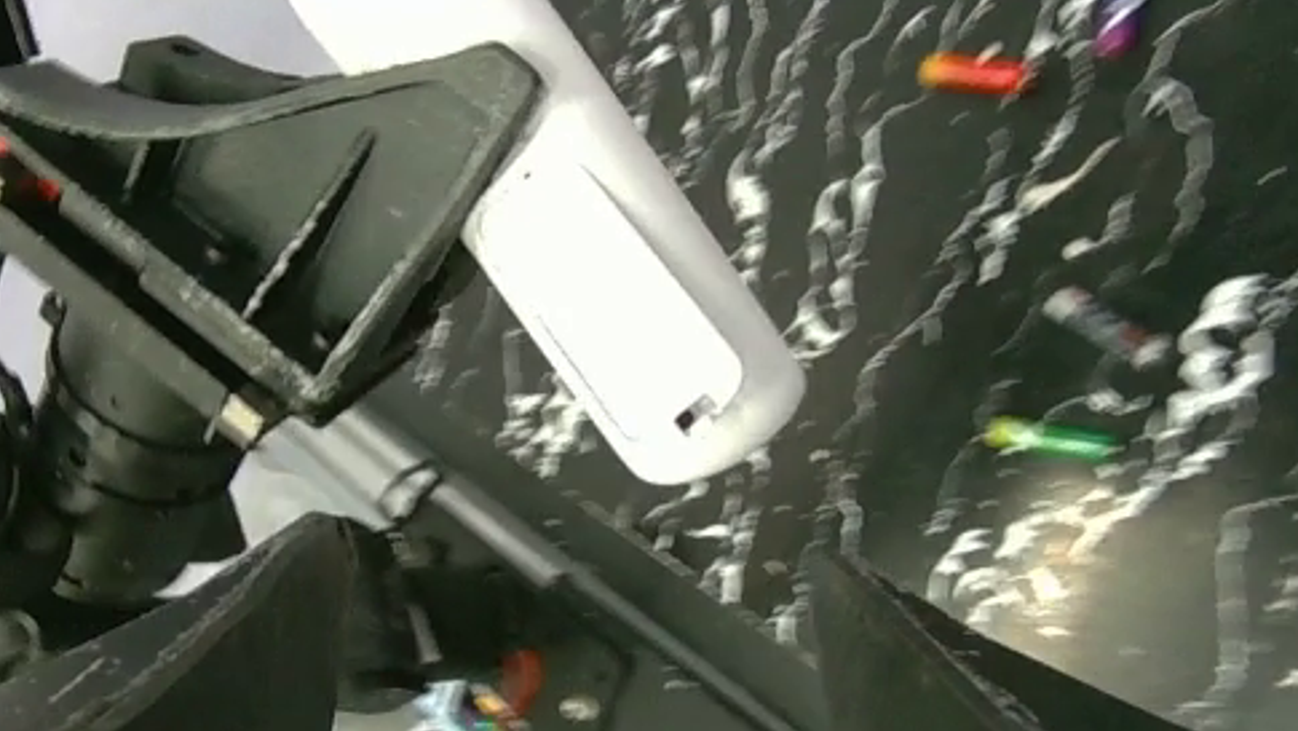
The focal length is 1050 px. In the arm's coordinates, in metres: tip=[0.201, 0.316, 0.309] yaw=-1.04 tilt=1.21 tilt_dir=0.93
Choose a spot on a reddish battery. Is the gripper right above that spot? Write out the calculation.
Reddish battery: at (956, 73)
Going straight down, the gripper lands at: (1204, 602)
Error right in the image: about -0.063 m
Error up in the image: about 0.209 m
Image right, in the arm's axes = (cos(yaw), sin(yaw)) = (cos(-1.04), sin(-1.04)) = (0.506, -0.862)
Image up, in the arm's axes = (-sin(yaw), cos(yaw)) = (0.862, 0.506)
Move = error right * image right + error up * image up = -0.063 * (0.506, -0.862) + 0.209 * (0.862, 0.506) = (0.148, 0.160) m
Goal = tip + move = (0.201, 0.316) + (0.148, 0.160) = (0.349, 0.476) m
Distance to move = sqrt(0.148^2 + 0.160^2) = 0.218 m
Lined up (within 0.02 m)? 0.218 >= 0.02, so no
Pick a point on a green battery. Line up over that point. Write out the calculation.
Green battery: at (1010, 435)
Going straight down, the gripper lands at: (1204, 602)
Error right in the image: about -0.058 m
Error up in the image: about 0.064 m
Image right, in the arm's axes = (cos(yaw), sin(yaw)) = (cos(-1.04), sin(-1.04)) = (0.506, -0.862)
Image up, in the arm's axes = (-sin(yaw), cos(yaw)) = (0.862, 0.506)
Move = error right * image right + error up * image up = -0.058 * (0.506, -0.862) + 0.064 * (0.862, 0.506) = (0.026, 0.082) m
Goal = tip + move = (0.201, 0.316) + (0.026, 0.082) = (0.227, 0.398) m
Distance to move = sqrt(0.026^2 + 0.082^2) = 0.086 m
Lined up before moving (within 0.02 m)? 0.086 >= 0.02, so no
